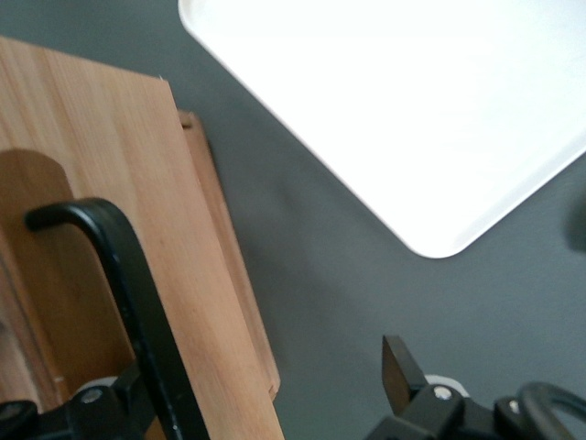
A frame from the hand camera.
The Euclidean distance from pixel (497, 200) to the pale tray at pixel (412, 102) measures 11.8 centimetres.
The distance from the camera to pixel (497, 200) comes out to 31.8 centimetres.
Checking pixel (58, 221) against pixel (447, 138), the one with less depth is pixel (58, 221).
Measured from the camera, the pale tray at pixel (412, 102) is 32.2 centimetres away.
Straight-line distance, pixel (231, 352) to pixel (174, 35): 34.6 centimetres.
Measured from the camera, pixel (174, 35) is 38.5 centimetres away.
The distance between the lens and pixel (231, 352) is 20.6 centimetres.
Between pixel (324, 269) and pixel (571, 222), the more distant from the lens is pixel (324, 269).
